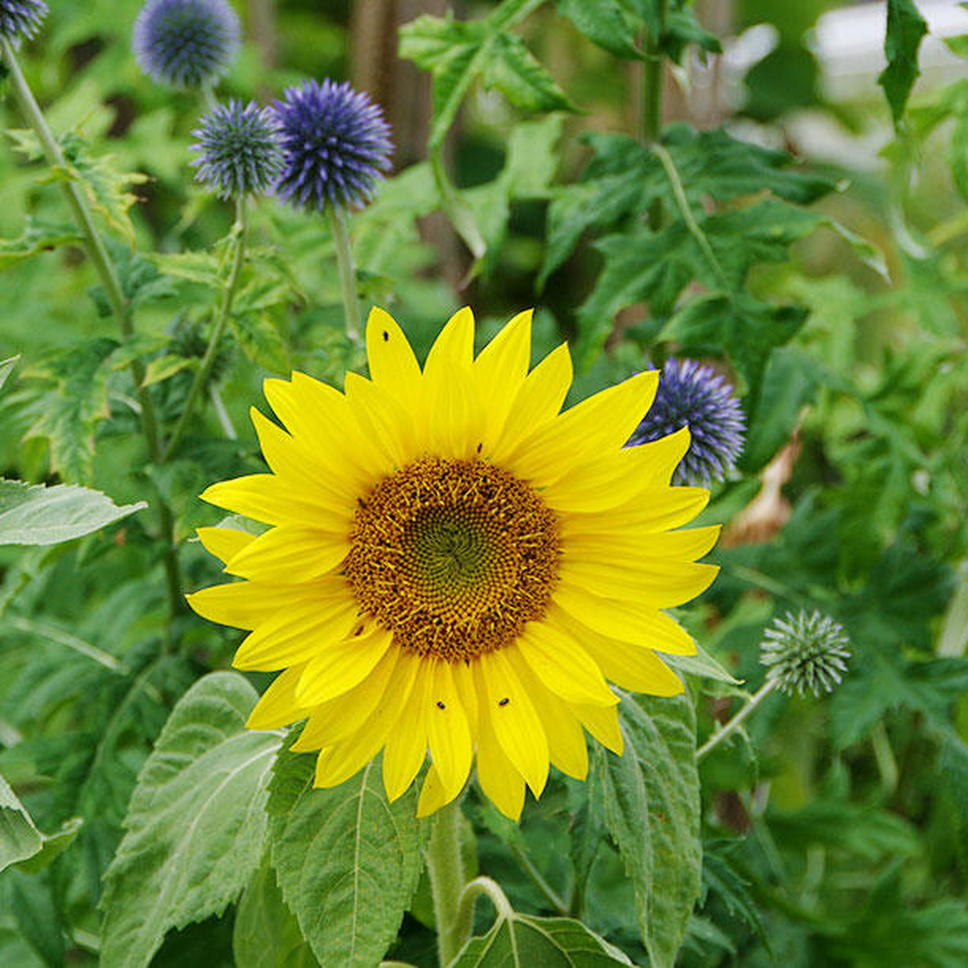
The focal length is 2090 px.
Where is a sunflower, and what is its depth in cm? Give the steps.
Location: (457, 561)
Endpoints: (198, 610), (715, 528)
Size in pixels = √((715 - 198)² + (610 - 528)²) = 523 px
Physical size ≈ 15.5 cm
Distance = focal length × physical size / size in pixels = 2090 × 15.5 / 523 = 61.9 cm
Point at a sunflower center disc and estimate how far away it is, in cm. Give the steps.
Location: (452, 556)
Endpoints: (349, 552), (558, 563)
Size in pixels = √((558 - 349)² + (563 - 552)²) = 209 px
Physical size ≈ 6.3 cm
Distance = focal length × physical size / size in pixels = 2090 × 6.3 / 209 = 63.0 cm
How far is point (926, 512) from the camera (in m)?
0.89
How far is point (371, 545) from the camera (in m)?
0.63
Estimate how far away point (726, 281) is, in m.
0.78
